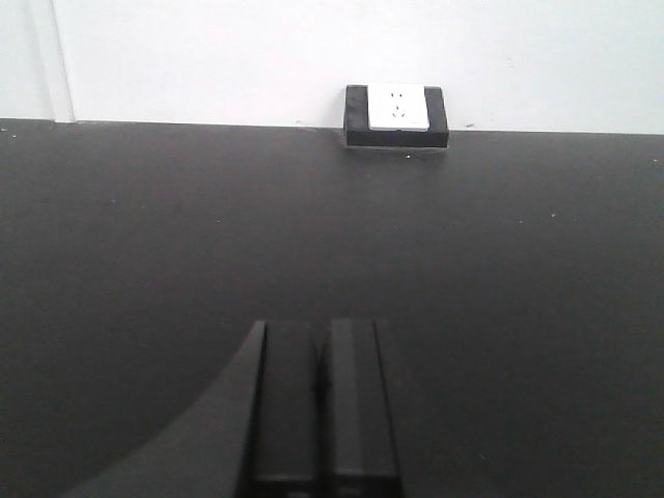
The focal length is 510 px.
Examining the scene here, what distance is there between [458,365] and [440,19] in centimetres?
56.4

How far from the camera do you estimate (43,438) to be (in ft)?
0.918

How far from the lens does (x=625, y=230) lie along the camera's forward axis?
52.7cm

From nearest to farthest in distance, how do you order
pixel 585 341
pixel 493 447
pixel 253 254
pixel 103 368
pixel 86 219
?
pixel 493 447, pixel 103 368, pixel 585 341, pixel 253 254, pixel 86 219

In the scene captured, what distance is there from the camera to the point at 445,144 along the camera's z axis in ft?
2.422

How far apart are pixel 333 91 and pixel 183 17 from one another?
0.238 metres

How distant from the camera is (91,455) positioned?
272 millimetres

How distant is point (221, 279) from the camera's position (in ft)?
1.388

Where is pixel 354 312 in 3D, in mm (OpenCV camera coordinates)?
(28, 66, 388)

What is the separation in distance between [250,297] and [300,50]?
0.471m

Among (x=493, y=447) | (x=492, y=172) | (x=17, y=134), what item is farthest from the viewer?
(x=17, y=134)

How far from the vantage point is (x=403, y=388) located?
92mm

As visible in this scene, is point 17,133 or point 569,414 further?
point 17,133

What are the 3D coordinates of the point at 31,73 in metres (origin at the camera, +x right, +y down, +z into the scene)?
(-0.408, -0.219, 0.739)

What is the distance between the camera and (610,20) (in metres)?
0.748

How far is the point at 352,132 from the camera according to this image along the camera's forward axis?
2.399 ft

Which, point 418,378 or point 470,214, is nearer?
point 418,378

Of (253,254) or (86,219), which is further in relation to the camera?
(86,219)

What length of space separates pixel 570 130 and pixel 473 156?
22.9cm

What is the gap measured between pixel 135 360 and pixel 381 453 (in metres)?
0.294

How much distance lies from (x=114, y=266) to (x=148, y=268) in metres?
0.029

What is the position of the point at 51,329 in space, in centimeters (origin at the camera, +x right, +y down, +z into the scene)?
(-18.5, 7.2, 35.9)

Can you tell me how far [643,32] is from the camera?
0.758 m
